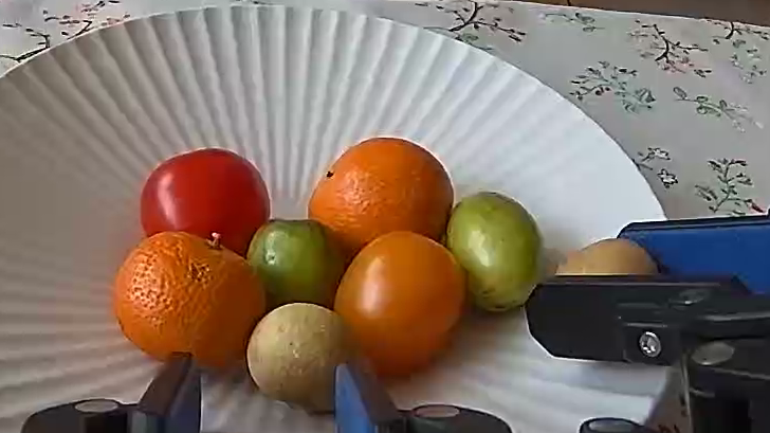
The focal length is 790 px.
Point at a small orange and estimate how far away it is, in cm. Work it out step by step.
Position in the image: (382, 187)
Endpoints: (309, 207), (449, 180)
Apparent size = sqrt((449 - 309)**2 + (207 - 180)**2) = 143 px
Physical size ~ 4.0 cm
Depth = focal length * physical size / apparent size = 790 * 4.0 / 143 = 22.1 cm
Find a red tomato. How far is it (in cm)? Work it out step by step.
Position in the image: (212, 192)
Endpoints: (145, 184), (269, 210)
Apparent size = sqrt((269 - 145)**2 + (210 - 184)**2) = 127 px
Physical size ~ 3.5 cm
Depth = focal length * physical size / apparent size = 790 * 3.5 / 127 = 21.8 cm
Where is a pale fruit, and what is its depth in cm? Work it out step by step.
Position in the image: (299, 349)
Endpoints: (283, 400), (311, 305)
Apparent size = sqrt((311 - 283)**2 + (400 - 305)**2) = 99 px
Physical size ~ 2.2 cm
Depth = focal length * physical size / apparent size = 790 * 2.2 / 99 = 17.6 cm
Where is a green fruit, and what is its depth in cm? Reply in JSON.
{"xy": [493, 235], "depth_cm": 19.8}
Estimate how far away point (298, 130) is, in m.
0.268
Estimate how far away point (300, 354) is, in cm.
17.1
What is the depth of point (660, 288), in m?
0.135
